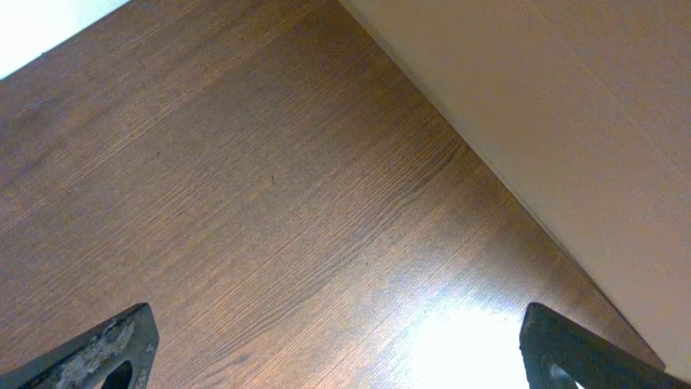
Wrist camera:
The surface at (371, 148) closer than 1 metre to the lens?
yes
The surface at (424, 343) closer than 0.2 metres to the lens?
no
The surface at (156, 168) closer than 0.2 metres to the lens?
no
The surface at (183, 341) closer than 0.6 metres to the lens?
yes
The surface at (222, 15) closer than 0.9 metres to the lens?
yes
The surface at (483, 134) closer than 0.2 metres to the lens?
no
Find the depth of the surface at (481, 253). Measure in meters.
0.441 metres
